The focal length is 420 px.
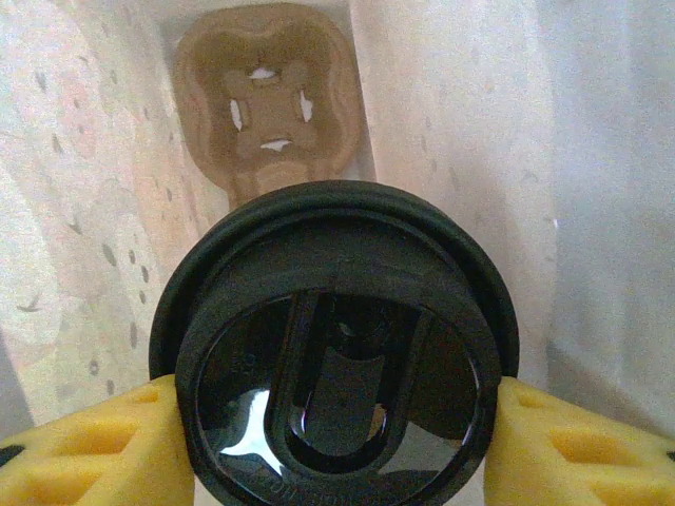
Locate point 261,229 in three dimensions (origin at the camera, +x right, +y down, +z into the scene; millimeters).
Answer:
(-15, -5, 85)

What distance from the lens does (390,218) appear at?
0.280ft

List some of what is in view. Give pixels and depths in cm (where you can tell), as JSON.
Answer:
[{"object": "cardboard carrier", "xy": [269, 100]}, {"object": "takeout coffee", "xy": [334, 316], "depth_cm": 7.6}]

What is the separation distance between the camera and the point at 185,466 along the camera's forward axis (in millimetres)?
73

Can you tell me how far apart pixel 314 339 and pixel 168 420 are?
29mm

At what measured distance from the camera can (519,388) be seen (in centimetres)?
8.4

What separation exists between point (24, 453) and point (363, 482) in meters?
0.06

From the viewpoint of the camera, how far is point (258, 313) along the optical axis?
75mm

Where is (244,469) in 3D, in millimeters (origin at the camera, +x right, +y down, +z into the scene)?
(-18, 43, 81)

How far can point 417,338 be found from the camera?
0.249ft

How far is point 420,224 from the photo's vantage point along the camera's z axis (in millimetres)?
85

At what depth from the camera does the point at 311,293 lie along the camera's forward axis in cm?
7.4

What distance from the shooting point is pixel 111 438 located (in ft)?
0.23

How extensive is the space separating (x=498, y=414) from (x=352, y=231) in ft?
0.15

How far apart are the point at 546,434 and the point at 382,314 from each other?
33mm
